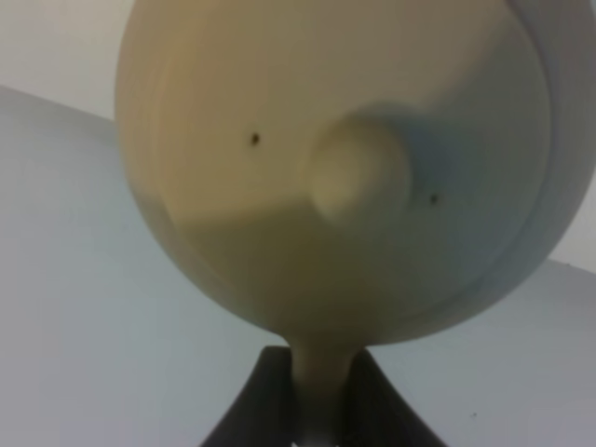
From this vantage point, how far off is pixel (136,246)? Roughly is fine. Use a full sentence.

Measured from the camera, pixel (136,246) is 43 cm away.

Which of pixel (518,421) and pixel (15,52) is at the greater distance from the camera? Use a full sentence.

When pixel (518,421) and pixel (15,52) are compared by camera distance, the farther is pixel (15,52).

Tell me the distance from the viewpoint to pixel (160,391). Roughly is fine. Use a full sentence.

From the lens, pixel (160,391) is about 40 cm away.

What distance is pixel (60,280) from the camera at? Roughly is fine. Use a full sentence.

Judging by eye, pixel (60,280) is 42 cm from the camera.

